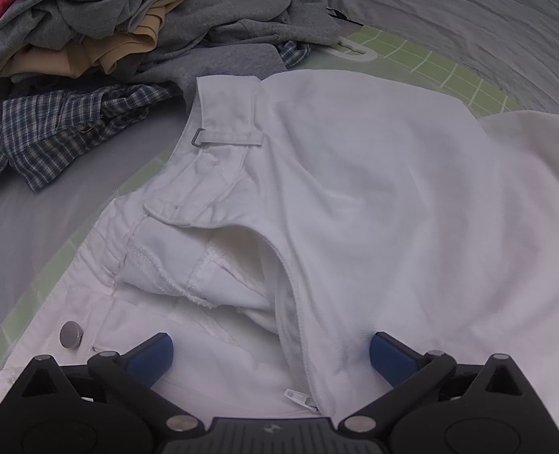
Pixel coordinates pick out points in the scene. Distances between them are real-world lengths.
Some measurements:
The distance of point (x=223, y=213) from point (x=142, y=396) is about 93 mm.
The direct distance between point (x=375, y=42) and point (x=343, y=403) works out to 393 mm.
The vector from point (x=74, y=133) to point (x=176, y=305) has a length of 181 mm.
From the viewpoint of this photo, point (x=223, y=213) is 142 mm away.
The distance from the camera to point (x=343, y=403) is 117 mm.
